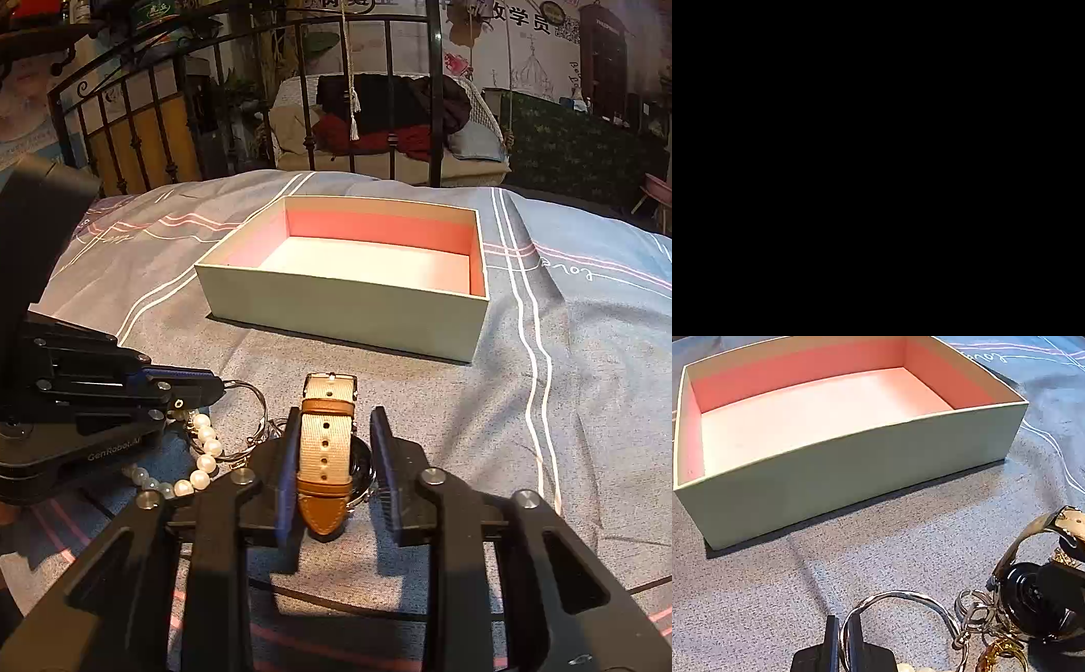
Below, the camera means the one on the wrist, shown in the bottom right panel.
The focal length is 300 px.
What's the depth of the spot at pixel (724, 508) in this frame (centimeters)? Approx. 12.1 centimeters.
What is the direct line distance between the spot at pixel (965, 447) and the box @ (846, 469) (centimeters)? Approx. 7.4 centimeters.
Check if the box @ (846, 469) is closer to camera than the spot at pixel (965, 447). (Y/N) Y.
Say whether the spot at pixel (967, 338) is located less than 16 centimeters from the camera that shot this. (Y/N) N.
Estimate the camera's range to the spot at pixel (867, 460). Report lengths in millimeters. Approx. 141 millimeters.
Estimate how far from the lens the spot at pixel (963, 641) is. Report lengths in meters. Approx. 0.117 meters.
